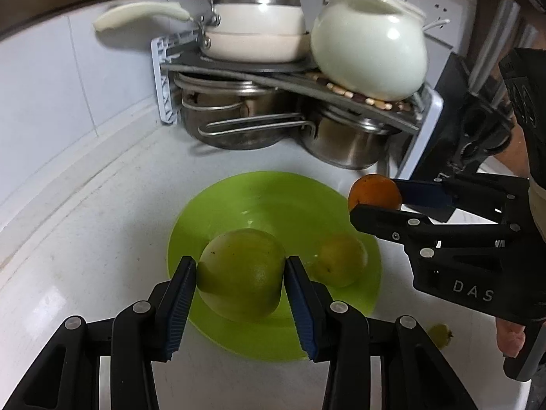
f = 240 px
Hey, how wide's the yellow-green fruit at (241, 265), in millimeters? Best guess: 41 mm.
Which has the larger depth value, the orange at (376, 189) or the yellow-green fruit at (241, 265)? the orange
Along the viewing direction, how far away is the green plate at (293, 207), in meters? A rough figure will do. About 0.29 m.
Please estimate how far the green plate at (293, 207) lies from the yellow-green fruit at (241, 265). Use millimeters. Straight line: 197 mm.
